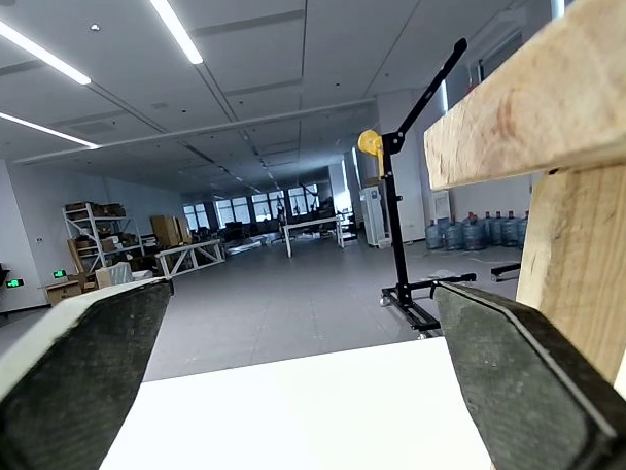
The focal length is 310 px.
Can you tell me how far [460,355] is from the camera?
0.079 meters

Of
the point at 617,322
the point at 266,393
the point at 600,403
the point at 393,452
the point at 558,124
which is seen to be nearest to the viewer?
the point at 600,403

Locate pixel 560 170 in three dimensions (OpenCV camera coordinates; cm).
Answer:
(7.8, -2.0, 10.2)

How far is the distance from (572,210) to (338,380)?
33.7 centimetres

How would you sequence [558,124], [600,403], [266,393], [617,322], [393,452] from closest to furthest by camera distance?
1. [600,403]
2. [558,124]
3. [617,322]
4. [393,452]
5. [266,393]

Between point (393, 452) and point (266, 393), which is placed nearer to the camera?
point (393, 452)

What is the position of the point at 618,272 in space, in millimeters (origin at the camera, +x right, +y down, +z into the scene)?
(99, 12, 101)

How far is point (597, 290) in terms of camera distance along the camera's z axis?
0.104m

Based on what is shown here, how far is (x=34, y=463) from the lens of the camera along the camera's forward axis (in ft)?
0.137

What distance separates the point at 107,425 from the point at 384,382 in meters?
0.347

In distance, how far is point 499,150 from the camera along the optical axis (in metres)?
0.089

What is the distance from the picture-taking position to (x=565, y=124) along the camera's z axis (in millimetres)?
64

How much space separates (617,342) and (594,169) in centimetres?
6.1

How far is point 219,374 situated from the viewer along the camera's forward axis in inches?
17.36

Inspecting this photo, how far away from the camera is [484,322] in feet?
0.229

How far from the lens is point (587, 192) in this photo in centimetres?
9.9

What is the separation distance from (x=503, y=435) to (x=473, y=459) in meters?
0.237

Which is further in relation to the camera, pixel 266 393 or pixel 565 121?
pixel 266 393

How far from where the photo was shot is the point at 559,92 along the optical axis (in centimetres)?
6.5

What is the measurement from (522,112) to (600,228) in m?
0.053

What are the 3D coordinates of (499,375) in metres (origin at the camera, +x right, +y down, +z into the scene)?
(0.039, 0.030, 0.064)

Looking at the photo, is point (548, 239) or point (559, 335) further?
point (548, 239)

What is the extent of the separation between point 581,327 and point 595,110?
8.7 cm
